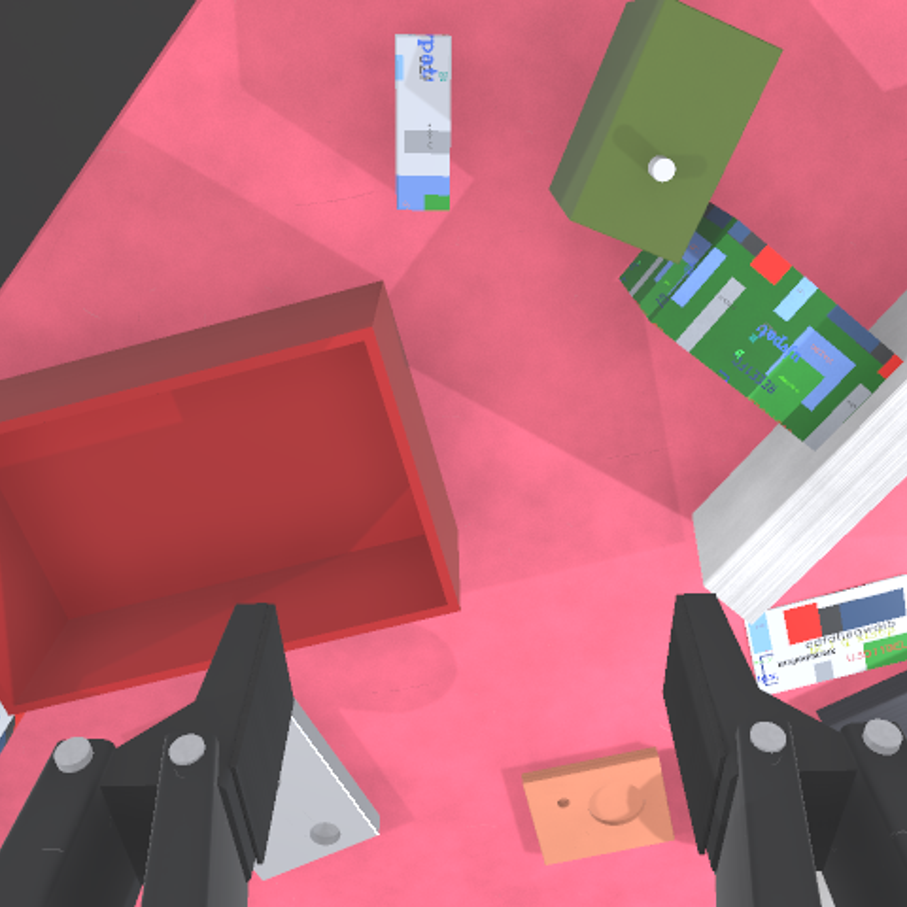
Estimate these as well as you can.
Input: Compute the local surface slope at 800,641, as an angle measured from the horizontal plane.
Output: 0 deg.
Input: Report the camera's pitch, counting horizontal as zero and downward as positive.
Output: 66 deg.
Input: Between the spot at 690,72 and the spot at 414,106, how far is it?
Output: 9.8 cm.
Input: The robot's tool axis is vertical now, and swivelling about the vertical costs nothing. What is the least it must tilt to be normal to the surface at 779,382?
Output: 0 deg.
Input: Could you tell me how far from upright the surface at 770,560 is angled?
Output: 75 deg.
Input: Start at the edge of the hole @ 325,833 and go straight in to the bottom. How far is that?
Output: 0.6 cm.
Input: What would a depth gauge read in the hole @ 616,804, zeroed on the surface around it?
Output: 0.3 cm.
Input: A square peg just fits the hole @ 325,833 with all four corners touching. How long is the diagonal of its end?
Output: 1.7 cm.
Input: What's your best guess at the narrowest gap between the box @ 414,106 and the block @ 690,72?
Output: 4.2 cm.
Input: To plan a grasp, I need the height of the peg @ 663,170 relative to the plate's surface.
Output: 0.8 cm.
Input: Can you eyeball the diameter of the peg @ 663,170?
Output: 0.8 cm.
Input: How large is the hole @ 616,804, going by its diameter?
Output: 3.2 cm.
